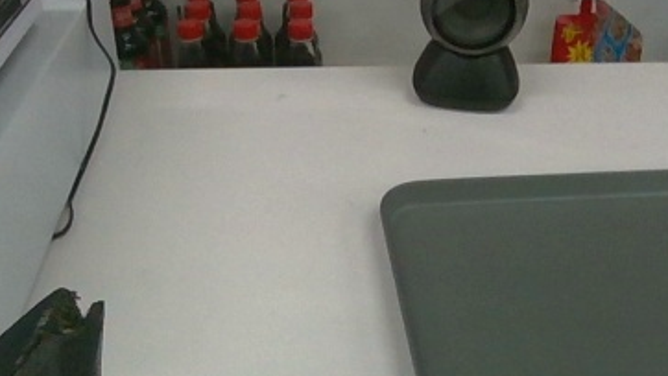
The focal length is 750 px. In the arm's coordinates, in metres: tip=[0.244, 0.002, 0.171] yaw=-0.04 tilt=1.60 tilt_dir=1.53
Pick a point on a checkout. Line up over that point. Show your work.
Checkout: pixel (255, 236)
Where the gripper would land: below the image
Offset right in the image: about -0.052 m
Offset up in the image: about 0.338 m
Image right, in the arm's axes = (cos(yaw), sin(yaw)) = (cos(-0.04), sin(-0.04)) = (0.999, -0.040)
Image up, in the arm's axes = (-sin(yaw), cos(yaw)) = (0.040, 0.999)
Move = offset right * image right + offset up * image up = -0.052 * (0.999, -0.040) + 0.338 * (0.040, 0.999) = (-0.038, 0.340) m
Goal = tip + move = (0.244, 0.002) + (-0.038, 0.340) = (0.206, 0.342) m
Length of the move = sqrt((-0.038)^2 + 0.340^2) = 0.342 m
Already lined up (within 0.02 m)? 0.342 >= 0.02, so no
